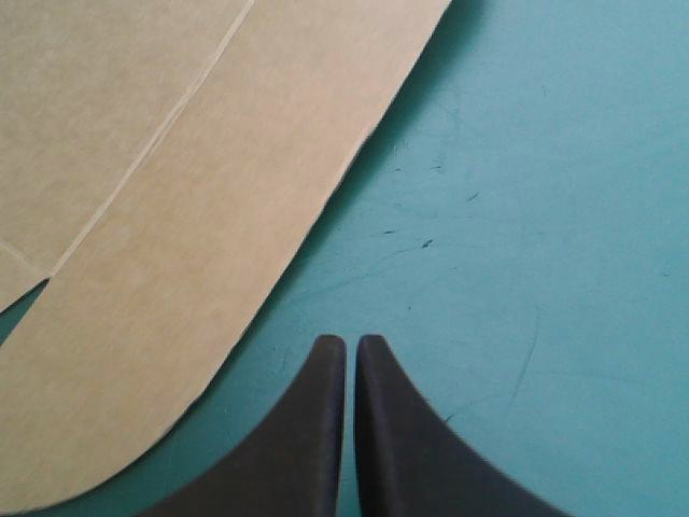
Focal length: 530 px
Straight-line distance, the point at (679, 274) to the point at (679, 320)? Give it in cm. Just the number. 1.9
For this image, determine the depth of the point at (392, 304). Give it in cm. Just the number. 22.7
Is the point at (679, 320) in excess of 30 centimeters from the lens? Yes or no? no
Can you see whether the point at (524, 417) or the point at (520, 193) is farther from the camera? point at (520, 193)
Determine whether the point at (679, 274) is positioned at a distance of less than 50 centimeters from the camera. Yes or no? yes
